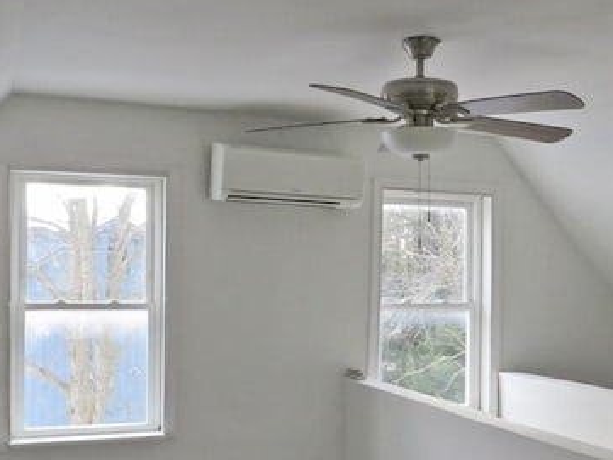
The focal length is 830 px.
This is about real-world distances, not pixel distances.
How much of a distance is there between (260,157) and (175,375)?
3.89 ft

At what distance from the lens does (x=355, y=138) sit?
4608 mm

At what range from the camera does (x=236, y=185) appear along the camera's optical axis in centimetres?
411

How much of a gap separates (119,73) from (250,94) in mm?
630

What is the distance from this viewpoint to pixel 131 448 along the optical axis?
4107 millimetres

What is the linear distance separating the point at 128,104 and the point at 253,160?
678mm

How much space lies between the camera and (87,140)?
4.12 metres

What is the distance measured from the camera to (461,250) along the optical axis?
16.2ft

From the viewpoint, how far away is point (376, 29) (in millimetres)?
2946

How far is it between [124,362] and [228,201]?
0.97 metres

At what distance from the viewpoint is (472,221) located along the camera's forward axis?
4.94 metres

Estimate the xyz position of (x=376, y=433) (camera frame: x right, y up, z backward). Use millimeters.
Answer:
(350, -1026, -4094)

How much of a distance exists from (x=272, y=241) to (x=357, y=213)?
516 millimetres

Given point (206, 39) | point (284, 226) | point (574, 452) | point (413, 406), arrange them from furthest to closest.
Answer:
point (284, 226) > point (413, 406) > point (206, 39) > point (574, 452)

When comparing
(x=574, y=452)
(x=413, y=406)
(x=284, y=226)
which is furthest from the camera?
(x=284, y=226)

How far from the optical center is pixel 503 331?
490 centimetres

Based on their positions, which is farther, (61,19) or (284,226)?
(284,226)

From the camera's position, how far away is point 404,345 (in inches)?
188

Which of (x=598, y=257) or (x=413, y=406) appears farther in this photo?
(x=598, y=257)

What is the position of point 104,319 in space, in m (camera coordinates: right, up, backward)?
(-1.01, -0.45, -4.18)

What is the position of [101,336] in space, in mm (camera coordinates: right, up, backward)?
(-1026, -538, -4171)

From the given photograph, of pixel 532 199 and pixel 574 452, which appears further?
pixel 532 199

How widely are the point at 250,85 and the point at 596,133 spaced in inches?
69.0
